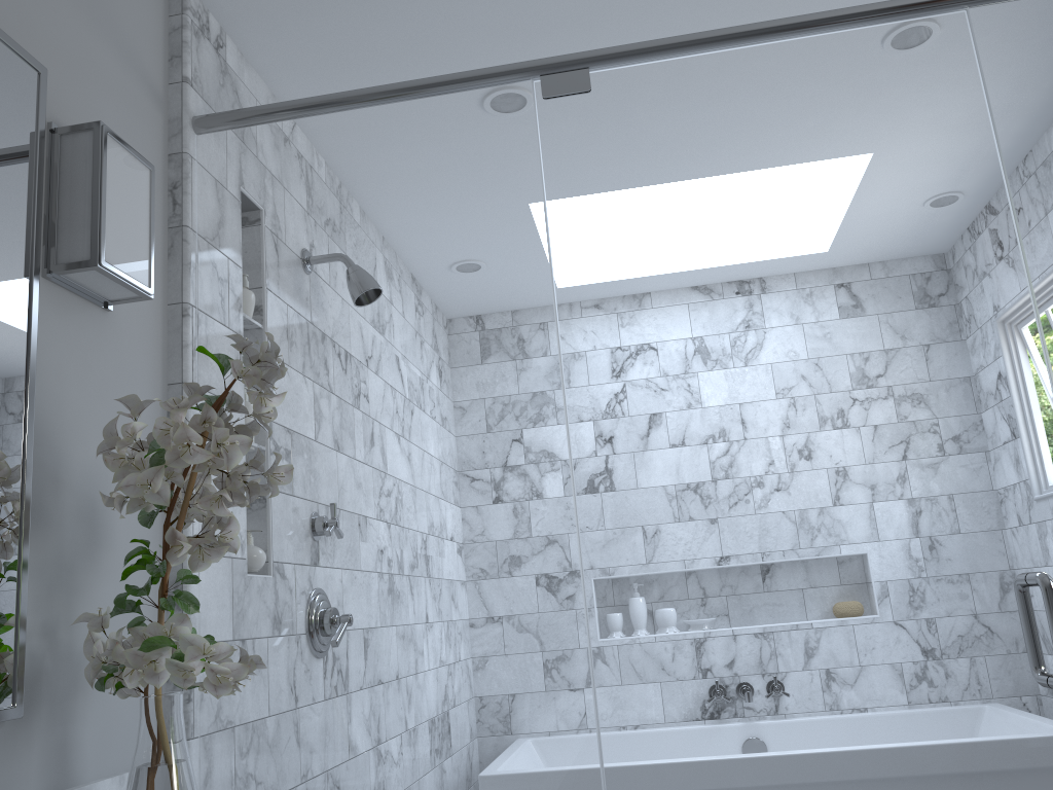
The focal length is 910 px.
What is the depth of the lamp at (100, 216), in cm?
152.1
